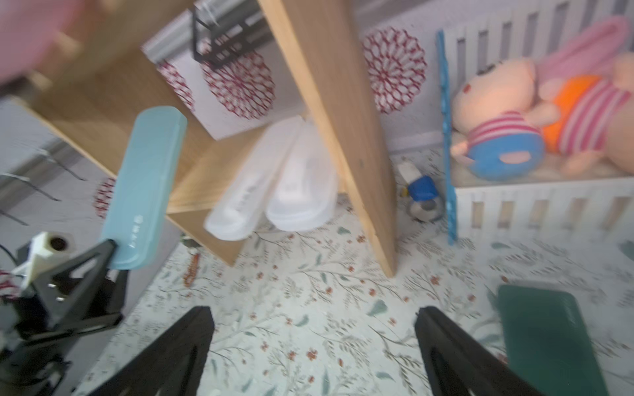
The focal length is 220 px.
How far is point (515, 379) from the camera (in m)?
0.061
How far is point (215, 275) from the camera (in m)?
0.558
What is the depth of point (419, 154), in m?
0.523
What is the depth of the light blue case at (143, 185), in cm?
28.2
